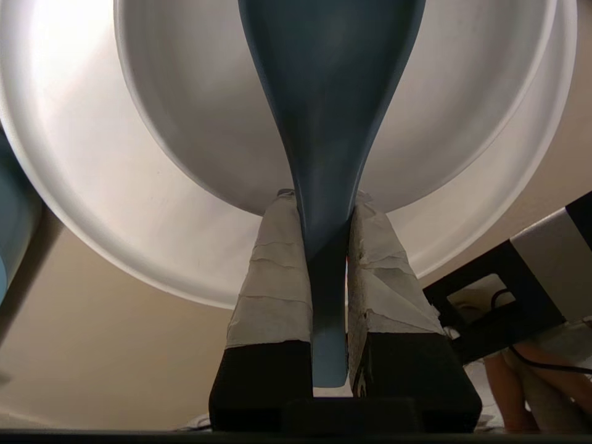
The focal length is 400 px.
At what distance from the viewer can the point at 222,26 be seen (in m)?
0.15

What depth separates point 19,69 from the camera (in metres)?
0.15

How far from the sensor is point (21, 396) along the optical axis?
0.34 m

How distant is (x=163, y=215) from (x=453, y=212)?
0.511 ft

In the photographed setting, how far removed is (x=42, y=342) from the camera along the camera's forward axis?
28.9 cm

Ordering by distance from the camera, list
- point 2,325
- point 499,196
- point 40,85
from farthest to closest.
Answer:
point 2,325 > point 499,196 > point 40,85

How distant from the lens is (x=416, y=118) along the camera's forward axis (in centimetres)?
17.9

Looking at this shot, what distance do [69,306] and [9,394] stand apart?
15.1cm

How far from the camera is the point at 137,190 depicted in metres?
0.20

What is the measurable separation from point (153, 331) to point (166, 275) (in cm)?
7.8

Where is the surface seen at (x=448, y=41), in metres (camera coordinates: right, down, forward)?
(0.061, -0.072, 0.162)

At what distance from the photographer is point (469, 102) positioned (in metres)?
0.17

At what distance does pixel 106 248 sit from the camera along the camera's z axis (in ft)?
0.69

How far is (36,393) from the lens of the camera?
1.103ft

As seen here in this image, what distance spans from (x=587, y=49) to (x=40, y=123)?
0.24 metres

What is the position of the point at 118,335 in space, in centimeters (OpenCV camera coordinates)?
(-13.0, 8.3, 28.8)

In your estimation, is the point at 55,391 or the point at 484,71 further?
the point at 55,391

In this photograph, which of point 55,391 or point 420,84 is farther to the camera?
point 55,391

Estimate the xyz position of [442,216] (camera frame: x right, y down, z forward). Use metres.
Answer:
(0.080, -0.003, 0.222)

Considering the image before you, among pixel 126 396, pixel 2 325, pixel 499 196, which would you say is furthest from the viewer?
pixel 126 396

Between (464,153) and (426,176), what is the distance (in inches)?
0.69

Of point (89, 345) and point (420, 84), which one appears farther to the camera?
point (89, 345)

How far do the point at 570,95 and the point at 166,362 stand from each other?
0.32 metres
